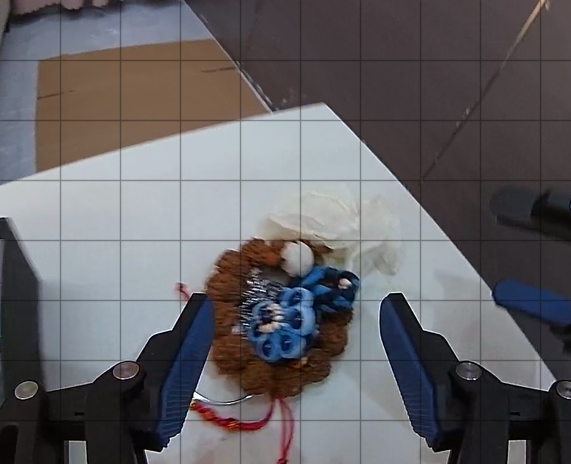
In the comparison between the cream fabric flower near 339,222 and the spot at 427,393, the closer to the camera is the spot at 427,393.
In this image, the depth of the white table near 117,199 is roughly 0.209 metres.
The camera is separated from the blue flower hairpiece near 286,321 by 0.163 metres.
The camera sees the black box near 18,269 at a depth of 0.129 metres.
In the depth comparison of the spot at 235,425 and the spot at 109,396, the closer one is the spot at 109,396.
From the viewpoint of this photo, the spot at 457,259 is 0.254 metres away.
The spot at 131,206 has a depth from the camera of 0.209 metres.
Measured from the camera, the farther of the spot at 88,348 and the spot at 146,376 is the spot at 88,348.
